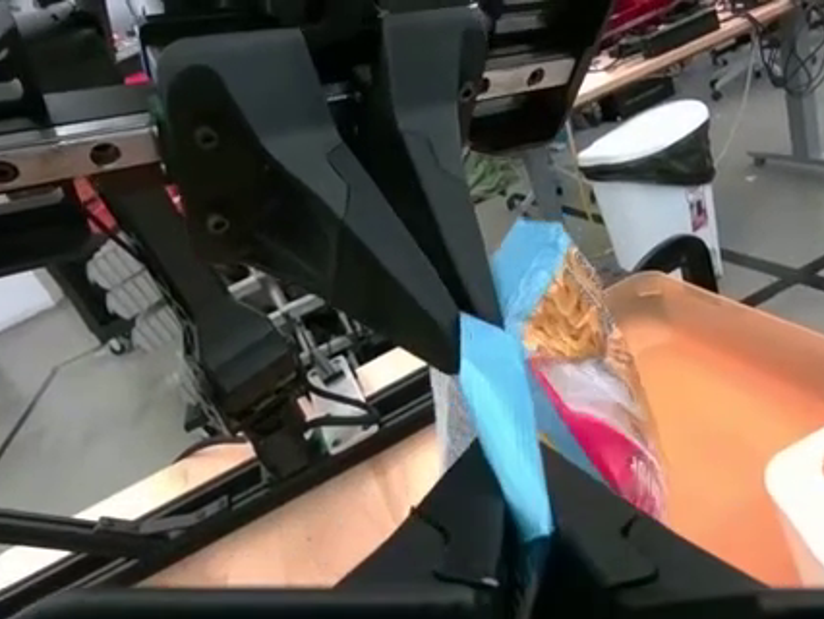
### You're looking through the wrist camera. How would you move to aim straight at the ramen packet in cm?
right by 1.9 cm, then up by 0.3 cm

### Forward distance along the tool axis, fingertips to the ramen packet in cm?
1.5 cm

